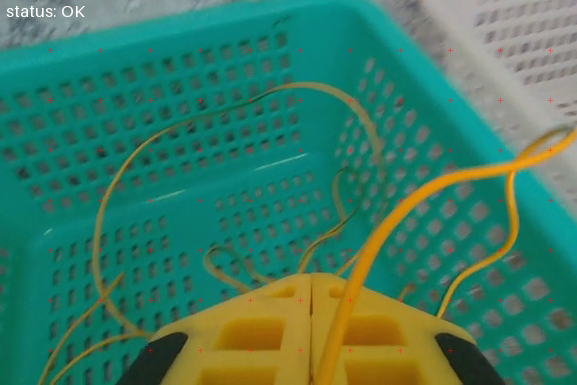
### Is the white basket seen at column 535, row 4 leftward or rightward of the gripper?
Right

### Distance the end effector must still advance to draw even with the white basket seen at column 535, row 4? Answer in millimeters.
202 millimetres

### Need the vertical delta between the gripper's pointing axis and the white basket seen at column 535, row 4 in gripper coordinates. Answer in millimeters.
Up: 51 millimetres

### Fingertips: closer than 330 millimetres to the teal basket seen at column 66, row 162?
Yes

